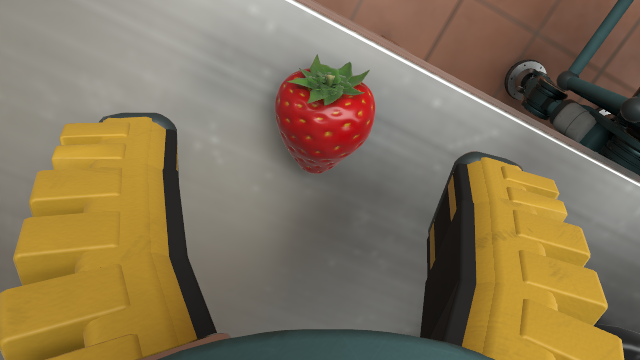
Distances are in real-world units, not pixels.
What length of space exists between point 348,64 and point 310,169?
3.9 centimetres

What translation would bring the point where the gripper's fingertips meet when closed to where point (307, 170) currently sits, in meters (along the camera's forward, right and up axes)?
(0.047, -0.003, 0.009)

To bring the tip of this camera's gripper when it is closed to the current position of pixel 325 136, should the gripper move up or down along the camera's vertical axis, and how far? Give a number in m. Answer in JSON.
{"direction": "up", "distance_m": 0.019}

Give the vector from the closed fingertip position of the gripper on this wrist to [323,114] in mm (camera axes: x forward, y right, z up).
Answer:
(20, 3, 26)

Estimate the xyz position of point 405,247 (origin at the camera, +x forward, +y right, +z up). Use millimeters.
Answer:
(196, 37, -30)

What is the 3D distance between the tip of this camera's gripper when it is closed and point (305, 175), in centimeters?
6.1

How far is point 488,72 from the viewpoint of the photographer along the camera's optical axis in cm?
107.5

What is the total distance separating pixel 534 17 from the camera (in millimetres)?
1025

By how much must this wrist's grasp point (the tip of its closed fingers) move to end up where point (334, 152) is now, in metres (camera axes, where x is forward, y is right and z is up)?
(0.027, 0.006, 0.014)

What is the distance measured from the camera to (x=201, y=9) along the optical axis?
0.15 metres

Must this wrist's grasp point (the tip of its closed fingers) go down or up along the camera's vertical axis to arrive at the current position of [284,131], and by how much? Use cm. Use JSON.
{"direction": "up", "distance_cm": 2.1}

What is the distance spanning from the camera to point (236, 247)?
192mm

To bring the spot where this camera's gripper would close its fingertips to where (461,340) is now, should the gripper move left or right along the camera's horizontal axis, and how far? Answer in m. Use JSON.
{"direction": "right", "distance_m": 0.024}

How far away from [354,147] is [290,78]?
31 millimetres

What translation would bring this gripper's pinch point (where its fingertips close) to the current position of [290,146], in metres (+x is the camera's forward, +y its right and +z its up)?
(0.036, -0.009, 0.017)

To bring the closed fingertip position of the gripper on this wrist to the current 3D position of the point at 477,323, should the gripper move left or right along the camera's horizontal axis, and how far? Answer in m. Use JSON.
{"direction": "right", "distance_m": 0.027}

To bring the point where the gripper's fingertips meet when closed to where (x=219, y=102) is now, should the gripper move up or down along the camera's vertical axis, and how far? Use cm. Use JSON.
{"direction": "up", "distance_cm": 3.4}

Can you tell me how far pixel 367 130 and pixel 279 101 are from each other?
0.03 m

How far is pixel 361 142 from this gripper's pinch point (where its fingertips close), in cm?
4.0

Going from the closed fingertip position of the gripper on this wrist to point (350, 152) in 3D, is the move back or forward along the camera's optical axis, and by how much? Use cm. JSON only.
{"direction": "forward", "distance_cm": 3.2}
